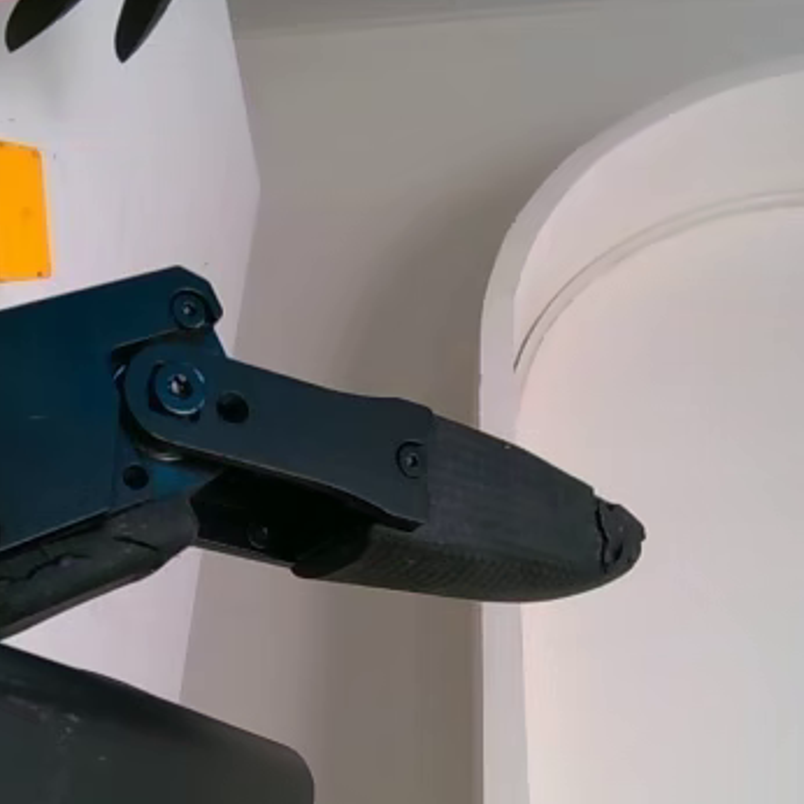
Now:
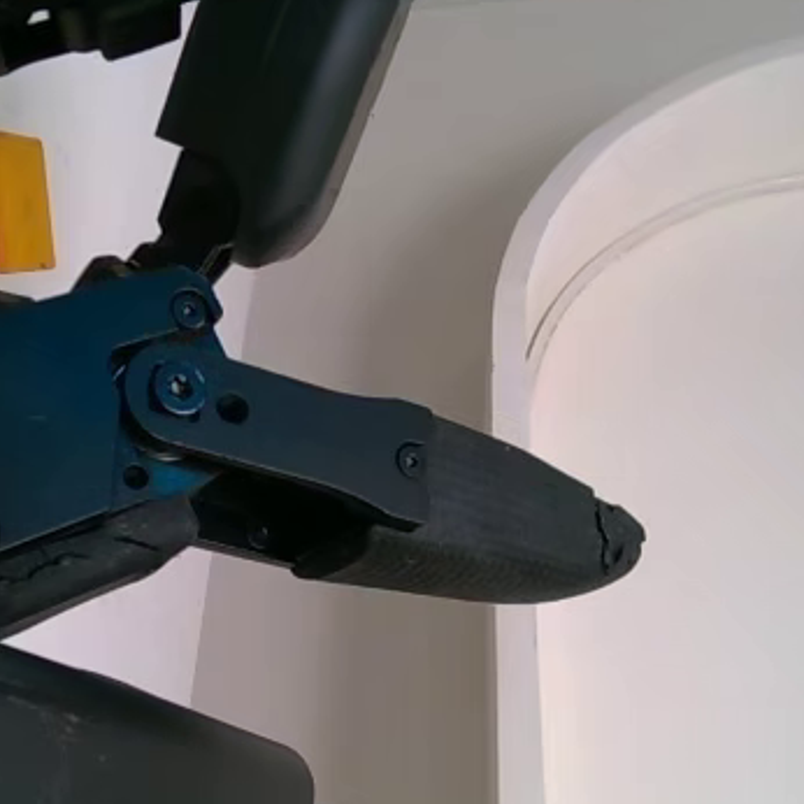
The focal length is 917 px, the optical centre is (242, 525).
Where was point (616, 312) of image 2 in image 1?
[604, 323]
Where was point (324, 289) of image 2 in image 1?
[312, 297]
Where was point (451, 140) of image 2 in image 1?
[440, 152]
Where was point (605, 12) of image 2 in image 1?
[590, 30]
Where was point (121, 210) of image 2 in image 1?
[115, 210]
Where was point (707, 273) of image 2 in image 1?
[693, 285]
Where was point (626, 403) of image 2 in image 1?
[614, 412]
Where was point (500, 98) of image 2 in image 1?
[488, 112]
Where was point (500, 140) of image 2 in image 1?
[488, 153]
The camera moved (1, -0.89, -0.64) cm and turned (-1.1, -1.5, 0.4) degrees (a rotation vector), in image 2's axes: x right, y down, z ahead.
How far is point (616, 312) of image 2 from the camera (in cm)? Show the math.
In image 1: (604, 323)
Lens distortion: small
With the camera's turn undone = (604, 323) rotated by (1.1, 1.5, -0.4) degrees = (632, 300)
Parallax in x = 632 - 616 = 16 px
Pixels from centre = 632 - 242 = 390 px
Depth = (focal length · move right - pixels from centre · move ahead) / parallax = (917 · 1 - 390 · (-0.64)) / 16 = (917 - (-249.6)) / 16 = 1166.6 / 16 = 72.9 cm
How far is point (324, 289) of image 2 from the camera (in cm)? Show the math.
In image 1: (312, 297)
Lens distortion: small
With the camera's turn undone = (312, 297) rotated by (1.1, 1.5, -0.4) degrees = (335, 277)
Parallax in y = 277 - 289 = -12 px
Pixels from centre = 277 - 525 = -248 px
Depth = (focal length · move down - pixels from centre · move ahead) / parallax = (917 · (-0.89) - (-248) · (-0.64)) / (-12) = (-816.13 - 158.72) / (-12) = -974.85 / (-12) = 81.2 cm
